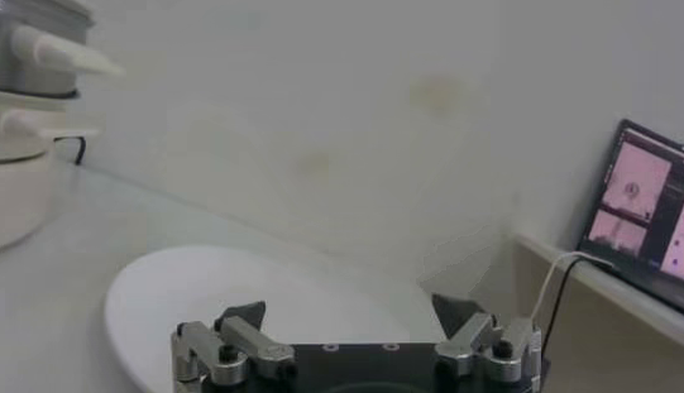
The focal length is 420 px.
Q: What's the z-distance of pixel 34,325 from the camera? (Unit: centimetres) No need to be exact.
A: 30
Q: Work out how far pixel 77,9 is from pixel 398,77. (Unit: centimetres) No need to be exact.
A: 48
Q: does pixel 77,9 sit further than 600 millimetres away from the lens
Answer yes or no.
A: no
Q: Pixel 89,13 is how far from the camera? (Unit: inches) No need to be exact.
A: 14
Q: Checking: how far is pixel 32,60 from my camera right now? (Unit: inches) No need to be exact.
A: 12
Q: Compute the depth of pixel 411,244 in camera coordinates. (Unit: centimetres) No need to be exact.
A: 76
